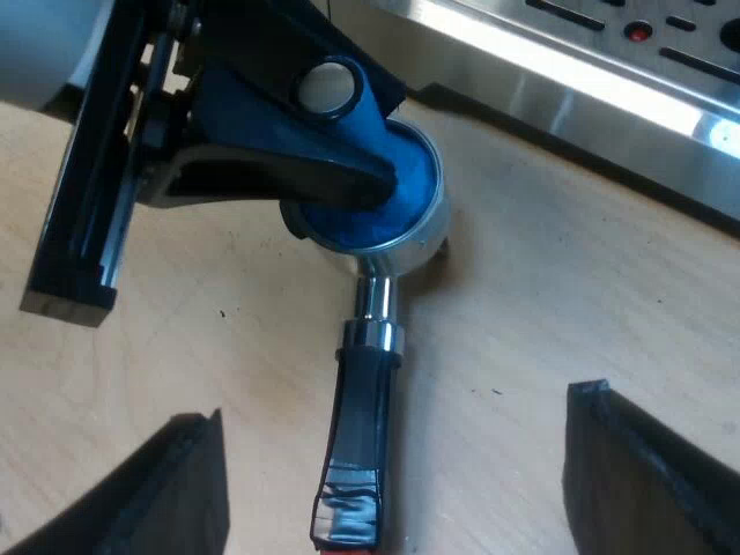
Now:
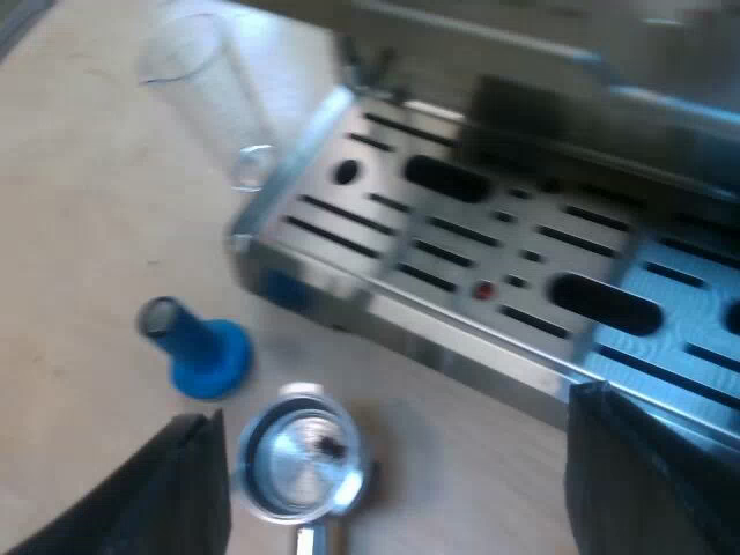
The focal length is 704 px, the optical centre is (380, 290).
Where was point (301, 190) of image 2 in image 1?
out of view
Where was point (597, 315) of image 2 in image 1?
out of view
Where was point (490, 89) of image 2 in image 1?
out of view
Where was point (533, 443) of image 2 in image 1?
[661, 243]
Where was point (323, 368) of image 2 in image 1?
hidden
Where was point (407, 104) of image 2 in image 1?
out of view
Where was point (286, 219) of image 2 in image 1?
out of view
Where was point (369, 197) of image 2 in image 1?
out of view
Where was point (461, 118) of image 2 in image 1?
out of view
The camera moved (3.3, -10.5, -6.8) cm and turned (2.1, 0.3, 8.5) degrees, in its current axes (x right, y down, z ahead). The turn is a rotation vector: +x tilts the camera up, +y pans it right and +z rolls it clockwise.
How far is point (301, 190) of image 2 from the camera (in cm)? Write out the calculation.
Match in image 1: out of view, so can't triangulate
Estimated depth ≈ 40.8 cm
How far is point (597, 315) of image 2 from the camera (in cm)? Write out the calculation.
Match in image 1: out of view, so can't triangulate
Estimated depth ≈ 33.3 cm
